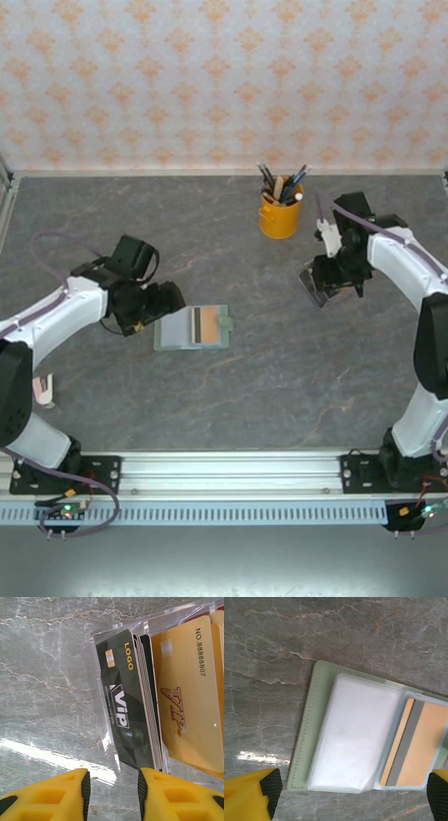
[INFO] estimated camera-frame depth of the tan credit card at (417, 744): 17.5 cm
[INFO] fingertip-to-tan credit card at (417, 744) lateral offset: 6.0 cm right
